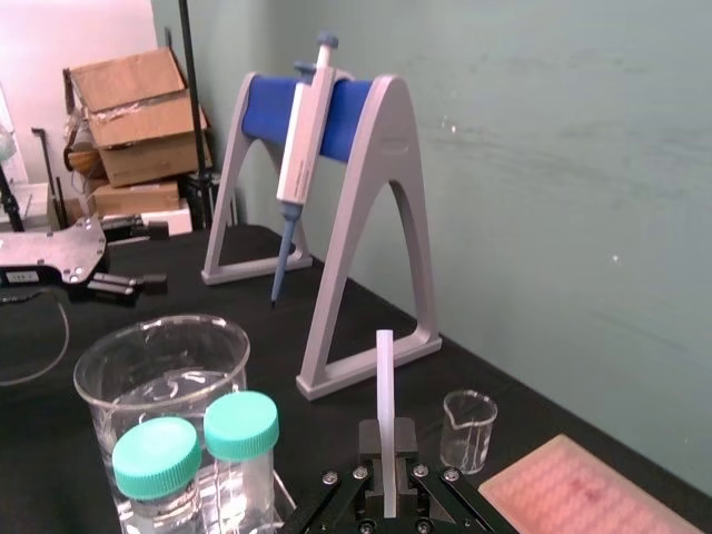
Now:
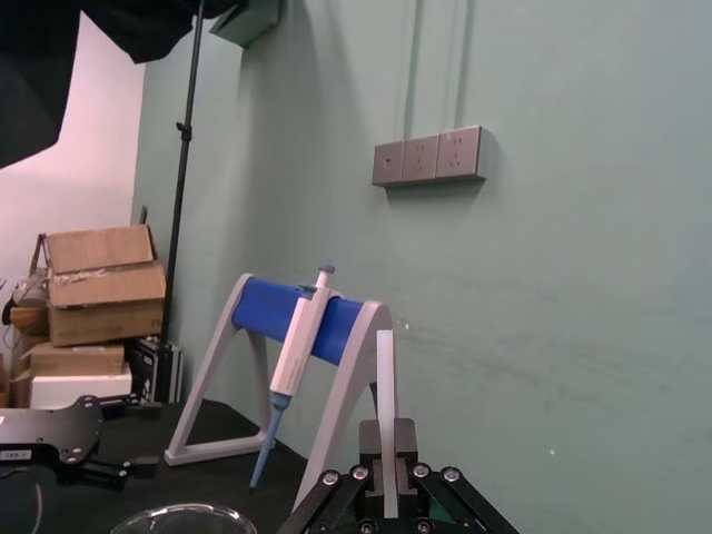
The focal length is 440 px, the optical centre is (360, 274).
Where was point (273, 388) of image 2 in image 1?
[279, 197]
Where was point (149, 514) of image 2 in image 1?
[142, 326]
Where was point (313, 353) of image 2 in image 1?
[321, 152]
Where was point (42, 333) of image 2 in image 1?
[102, 175]
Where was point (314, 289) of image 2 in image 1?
[313, 70]
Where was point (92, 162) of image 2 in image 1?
out of view
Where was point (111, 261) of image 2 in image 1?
[143, 94]
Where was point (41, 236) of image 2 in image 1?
[66, 72]
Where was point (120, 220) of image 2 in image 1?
[145, 46]
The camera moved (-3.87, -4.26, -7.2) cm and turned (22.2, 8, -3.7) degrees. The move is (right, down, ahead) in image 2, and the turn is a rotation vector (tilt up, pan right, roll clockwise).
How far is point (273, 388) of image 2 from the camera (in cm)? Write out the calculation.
Same point in image 1: (279, 197)
Lens distortion: small
Corrected for the turn = (279, 197) rotated by (-22.2, -8, 3.7) degrees = (212, 363)
Shift in x = 212 − 273 = -61 px
Pixels from centre = 212 − 360 = -148 px
Depth = (focal length × move right − pixels from centre × move ahead) / shift = (440 × (-3.87) − (-148) × (-7.2)) / (-61) = (-1702.8 − 1065.6) / (-61) = -2768.4 / (-61) = 45.4 cm
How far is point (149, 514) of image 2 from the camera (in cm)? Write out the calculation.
Same point in image 1: (142, 326)
Lens distortion: small
Corrected for the turn = (142, 326) rotated by (-22.2, -8, 3.7) degrees = (11, 511)
Shift in x = 11 − 149 = -138 px
Pixels from centre = 11 − 360 = -349 px
Depth = (focal length × move right − pixels from centre × move ahead) / shift = (440 × (-3.87) − (-349) × (-7.2)) / (-138) = (-1702.8 − 2512.8) / (-138) = -4215.6 / (-138) = 30.5 cm
